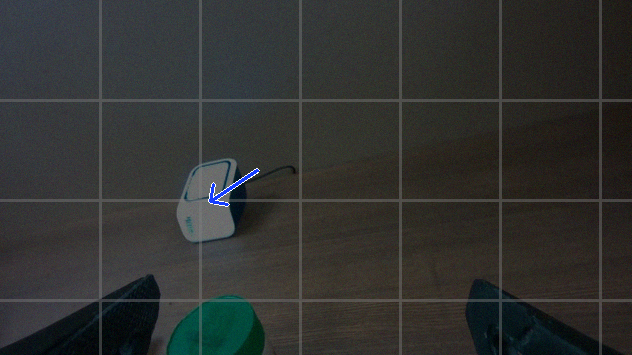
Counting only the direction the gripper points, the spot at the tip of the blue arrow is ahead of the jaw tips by 356 mm.
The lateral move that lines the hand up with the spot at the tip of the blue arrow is 158 mm left.
